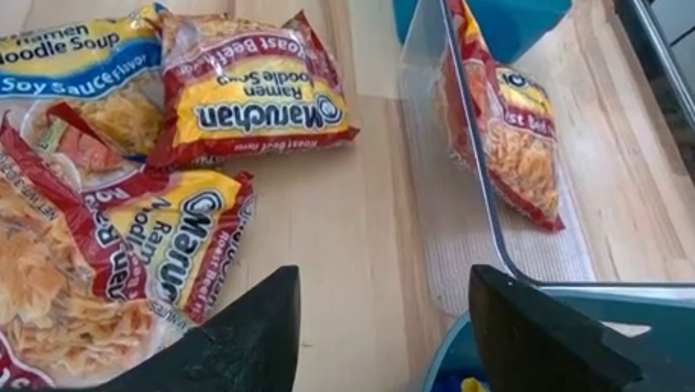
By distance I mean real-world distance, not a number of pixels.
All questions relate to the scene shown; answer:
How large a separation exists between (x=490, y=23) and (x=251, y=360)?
371mm

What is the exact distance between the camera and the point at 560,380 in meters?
0.069

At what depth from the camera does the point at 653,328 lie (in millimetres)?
224

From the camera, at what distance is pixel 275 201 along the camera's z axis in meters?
0.317

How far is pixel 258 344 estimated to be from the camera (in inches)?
2.77

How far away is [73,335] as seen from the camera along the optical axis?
166 millimetres

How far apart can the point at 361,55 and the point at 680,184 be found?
0.289 m

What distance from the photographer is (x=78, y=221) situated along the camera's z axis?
17.5 centimetres

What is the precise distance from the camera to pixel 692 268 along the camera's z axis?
1.232ft

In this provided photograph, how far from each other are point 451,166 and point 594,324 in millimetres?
207

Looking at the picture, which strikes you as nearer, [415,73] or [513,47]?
[415,73]

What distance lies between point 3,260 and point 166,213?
0.087 m

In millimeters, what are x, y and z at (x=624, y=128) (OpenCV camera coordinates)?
(243, -59, 429)

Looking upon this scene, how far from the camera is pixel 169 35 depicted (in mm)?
287

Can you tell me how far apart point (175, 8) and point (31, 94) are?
14.7 cm

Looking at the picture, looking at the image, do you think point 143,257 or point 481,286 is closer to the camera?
point 481,286

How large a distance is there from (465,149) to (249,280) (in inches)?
5.67

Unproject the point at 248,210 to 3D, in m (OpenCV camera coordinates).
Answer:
(-0.056, 0.008, 0.278)

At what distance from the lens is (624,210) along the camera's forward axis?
0.386 metres

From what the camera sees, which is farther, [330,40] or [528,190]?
[330,40]

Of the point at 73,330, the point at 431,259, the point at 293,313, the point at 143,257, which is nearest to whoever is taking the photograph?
the point at 293,313

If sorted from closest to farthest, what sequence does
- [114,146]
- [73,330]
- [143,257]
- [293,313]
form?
[293,313]
[73,330]
[143,257]
[114,146]

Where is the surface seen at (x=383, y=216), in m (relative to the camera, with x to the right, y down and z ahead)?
(0.024, 0.014, 0.332)
